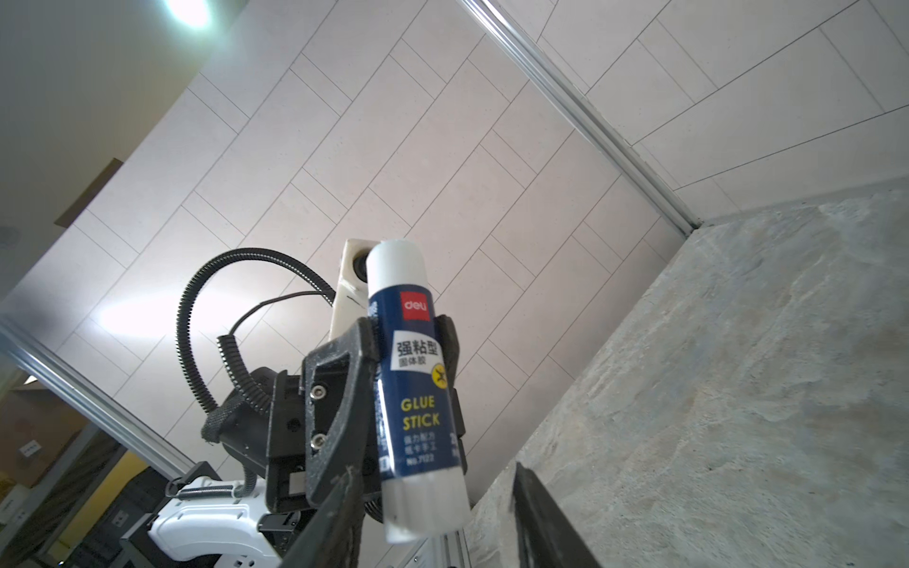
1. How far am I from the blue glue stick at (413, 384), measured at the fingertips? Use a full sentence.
The Euclidean distance from the gripper fingertips to the blue glue stick at (413, 384) is 2.9 centimetres.
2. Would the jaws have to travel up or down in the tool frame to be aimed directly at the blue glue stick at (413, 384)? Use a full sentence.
To aim directly at the blue glue stick at (413, 384), the end effector must shift, in its own frame, up.
